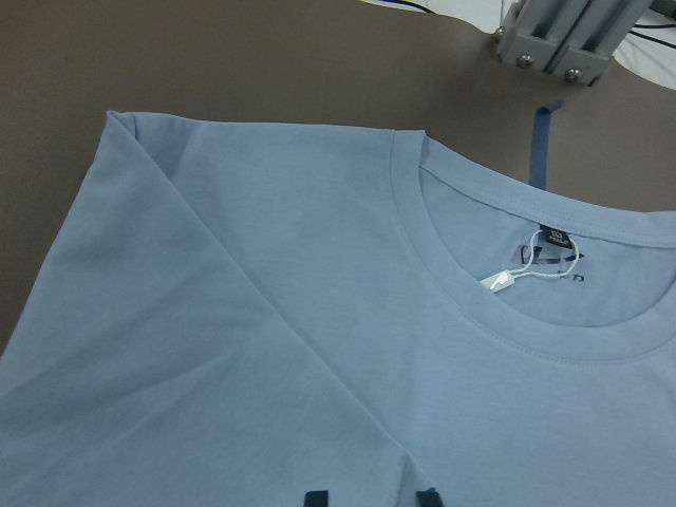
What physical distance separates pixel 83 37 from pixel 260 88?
4.23 inches

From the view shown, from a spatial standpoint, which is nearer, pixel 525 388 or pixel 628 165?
pixel 525 388

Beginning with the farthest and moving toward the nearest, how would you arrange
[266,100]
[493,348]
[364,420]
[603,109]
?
[603,109]
[266,100]
[493,348]
[364,420]

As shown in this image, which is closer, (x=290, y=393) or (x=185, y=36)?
(x=290, y=393)

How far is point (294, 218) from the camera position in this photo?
248 mm

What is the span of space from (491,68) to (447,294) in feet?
0.556

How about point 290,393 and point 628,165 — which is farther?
point 628,165

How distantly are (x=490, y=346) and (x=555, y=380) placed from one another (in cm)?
3.3

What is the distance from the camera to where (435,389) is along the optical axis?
0.218 metres

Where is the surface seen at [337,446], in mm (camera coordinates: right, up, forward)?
(0, -78, 201)

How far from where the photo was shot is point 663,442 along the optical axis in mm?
221

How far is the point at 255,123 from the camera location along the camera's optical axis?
274mm

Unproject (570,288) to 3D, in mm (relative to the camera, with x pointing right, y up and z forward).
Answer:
(120, -17, 253)

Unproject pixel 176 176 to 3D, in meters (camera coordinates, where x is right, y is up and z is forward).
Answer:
(-0.082, 0.040, 0.250)

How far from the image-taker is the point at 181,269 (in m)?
0.227

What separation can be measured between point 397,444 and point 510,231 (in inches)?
5.06

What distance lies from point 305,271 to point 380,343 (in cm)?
4.9

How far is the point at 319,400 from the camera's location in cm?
20.8

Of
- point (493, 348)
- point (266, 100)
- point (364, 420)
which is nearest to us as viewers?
point (364, 420)

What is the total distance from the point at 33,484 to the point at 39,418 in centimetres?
2.4

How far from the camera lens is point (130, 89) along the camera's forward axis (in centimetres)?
27.3

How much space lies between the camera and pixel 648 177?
11.68 inches

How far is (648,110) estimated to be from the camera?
325mm
